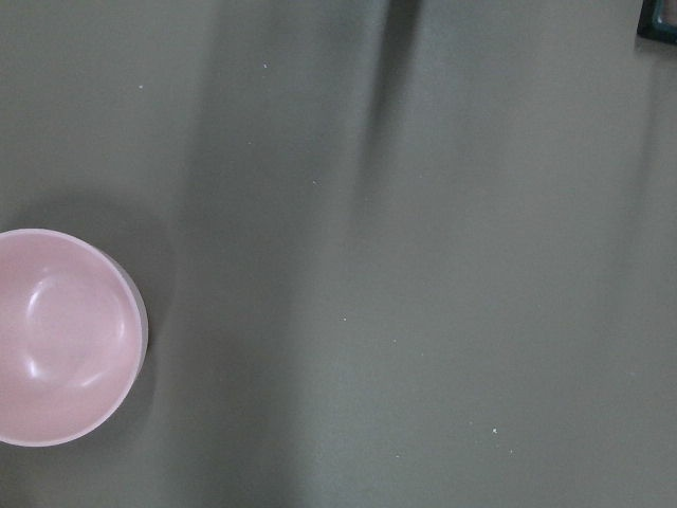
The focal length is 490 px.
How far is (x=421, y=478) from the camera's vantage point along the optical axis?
358 mm

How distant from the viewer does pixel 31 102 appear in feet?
1.160

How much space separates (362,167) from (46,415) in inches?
10.79

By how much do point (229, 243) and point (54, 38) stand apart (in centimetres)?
19.5

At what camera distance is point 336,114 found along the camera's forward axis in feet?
1.163

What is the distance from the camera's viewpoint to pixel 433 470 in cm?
35.8

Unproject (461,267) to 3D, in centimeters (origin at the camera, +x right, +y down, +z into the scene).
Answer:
(8.9, 1.1, 35.7)

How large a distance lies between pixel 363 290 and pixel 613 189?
19.6 cm

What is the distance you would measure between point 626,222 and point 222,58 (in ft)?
1.039

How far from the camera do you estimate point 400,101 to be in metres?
0.354

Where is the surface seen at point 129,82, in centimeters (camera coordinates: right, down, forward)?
(-15.2, -12.3, 35.4)

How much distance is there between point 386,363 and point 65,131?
0.288 metres

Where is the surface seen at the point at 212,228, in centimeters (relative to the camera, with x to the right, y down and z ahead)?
(-9.3, -1.8, 35.6)

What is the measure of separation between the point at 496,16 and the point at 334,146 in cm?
15.0

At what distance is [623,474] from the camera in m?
0.359

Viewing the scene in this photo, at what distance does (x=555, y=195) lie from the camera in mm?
356

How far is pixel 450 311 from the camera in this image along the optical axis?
1.172ft

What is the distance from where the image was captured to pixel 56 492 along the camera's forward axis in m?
0.355
